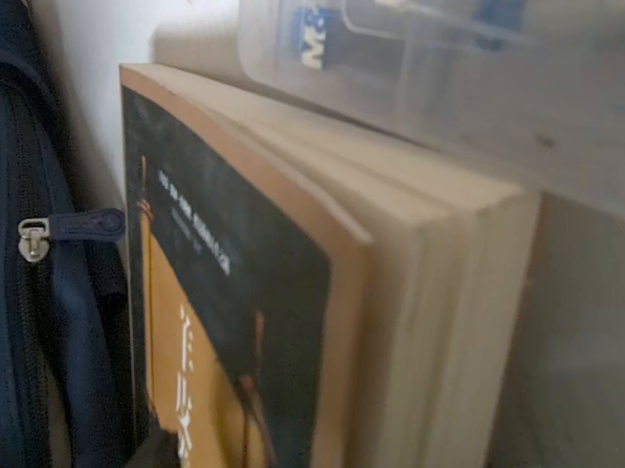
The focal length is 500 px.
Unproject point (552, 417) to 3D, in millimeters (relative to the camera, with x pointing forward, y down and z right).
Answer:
(83, 26, 37)

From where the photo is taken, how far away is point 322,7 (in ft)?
0.311

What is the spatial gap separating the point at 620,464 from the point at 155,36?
0.502 feet

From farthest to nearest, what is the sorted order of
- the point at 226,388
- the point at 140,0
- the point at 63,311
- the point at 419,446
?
the point at 63,311, the point at 140,0, the point at 226,388, the point at 419,446

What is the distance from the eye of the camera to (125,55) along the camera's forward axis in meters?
0.178

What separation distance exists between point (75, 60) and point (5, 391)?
0.452 feet

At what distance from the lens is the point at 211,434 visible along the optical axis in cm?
11.6

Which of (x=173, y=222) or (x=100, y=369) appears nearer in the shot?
(x=173, y=222)

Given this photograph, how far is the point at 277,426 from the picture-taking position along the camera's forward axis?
0.277 ft

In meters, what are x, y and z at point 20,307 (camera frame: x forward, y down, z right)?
(0.212, 0.028, -0.122)

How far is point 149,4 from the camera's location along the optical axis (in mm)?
155

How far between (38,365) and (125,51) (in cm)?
13.0

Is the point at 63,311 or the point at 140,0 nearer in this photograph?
the point at 140,0

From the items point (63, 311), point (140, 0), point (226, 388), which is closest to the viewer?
point (226, 388)

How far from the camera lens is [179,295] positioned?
5.04 inches

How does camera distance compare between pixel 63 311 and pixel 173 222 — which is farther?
pixel 63 311

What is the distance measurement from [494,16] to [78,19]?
7.92 inches

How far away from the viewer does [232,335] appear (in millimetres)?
98

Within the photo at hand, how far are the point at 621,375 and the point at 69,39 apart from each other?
0.242 metres

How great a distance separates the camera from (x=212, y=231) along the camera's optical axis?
99mm

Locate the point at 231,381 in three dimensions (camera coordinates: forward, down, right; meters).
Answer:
(0.101, 0.026, -0.016)

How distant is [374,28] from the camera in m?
0.087

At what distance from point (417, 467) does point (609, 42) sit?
56 millimetres
